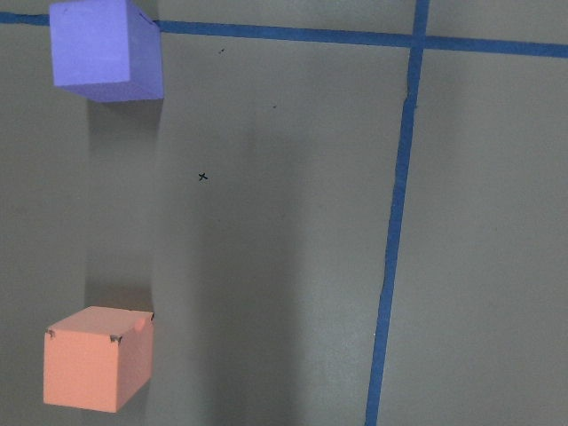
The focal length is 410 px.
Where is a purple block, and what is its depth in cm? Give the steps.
Location: (105, 42)
Edge pixels: (51, 53), (159, 47)
Size in pixels = √((159 − 51)² + (53 − 47)²) = 108 px
Actual size ≈ 8.1 cm
Distance = focal length × actual size / size in pixels = 410 × 8.1 / 108 = 30.8 cm
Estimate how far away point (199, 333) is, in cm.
36.2
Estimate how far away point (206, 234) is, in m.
0.356
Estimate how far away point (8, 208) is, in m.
0.375
